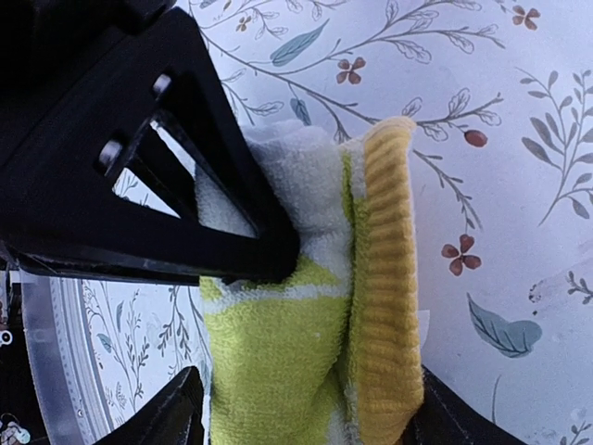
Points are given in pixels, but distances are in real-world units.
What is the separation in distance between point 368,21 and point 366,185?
0.08m

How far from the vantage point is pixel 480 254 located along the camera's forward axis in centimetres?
8.7

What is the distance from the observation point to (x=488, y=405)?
0.08 m

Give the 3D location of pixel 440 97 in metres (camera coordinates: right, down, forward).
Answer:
(0.050, -0.043, 0.098)

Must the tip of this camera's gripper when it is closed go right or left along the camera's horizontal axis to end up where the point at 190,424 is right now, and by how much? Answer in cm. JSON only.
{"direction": "left", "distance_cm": 3.6}

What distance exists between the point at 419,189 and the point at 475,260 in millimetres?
30

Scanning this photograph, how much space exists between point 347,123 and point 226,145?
57 mm

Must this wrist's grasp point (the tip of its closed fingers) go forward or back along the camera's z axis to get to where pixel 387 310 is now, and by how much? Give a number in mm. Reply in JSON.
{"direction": "back", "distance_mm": 17}

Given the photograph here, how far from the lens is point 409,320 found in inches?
2.75

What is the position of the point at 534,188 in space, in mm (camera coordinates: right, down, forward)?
(73, -10, 79)

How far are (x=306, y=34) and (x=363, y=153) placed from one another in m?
0.08

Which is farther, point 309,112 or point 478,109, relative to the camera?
point 309,112

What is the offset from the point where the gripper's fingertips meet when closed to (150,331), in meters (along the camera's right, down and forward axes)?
(-0.097, 0.019, 0.087)

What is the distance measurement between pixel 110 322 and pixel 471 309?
0.821ft

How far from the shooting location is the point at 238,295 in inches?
3.38

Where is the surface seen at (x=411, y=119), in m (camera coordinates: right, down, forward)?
(0.040, -0.036, 0.103)

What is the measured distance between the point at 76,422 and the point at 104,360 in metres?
0.20

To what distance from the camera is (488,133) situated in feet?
0.29

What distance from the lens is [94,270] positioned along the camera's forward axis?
0.08 meters

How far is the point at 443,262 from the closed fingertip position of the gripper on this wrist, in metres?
0.06

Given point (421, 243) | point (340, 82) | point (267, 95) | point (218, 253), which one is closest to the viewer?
point (218, 253)

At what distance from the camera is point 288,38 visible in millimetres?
139

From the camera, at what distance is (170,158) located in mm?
102

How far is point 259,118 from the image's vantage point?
14.3 cm

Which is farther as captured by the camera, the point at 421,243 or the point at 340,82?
the point at 340,82

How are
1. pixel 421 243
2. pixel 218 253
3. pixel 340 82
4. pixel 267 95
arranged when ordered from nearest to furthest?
pixel 218 253 < pixel 421 243 < pixel 340 82 < pixel 267 95

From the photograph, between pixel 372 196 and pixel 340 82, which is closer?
pixel 372 196
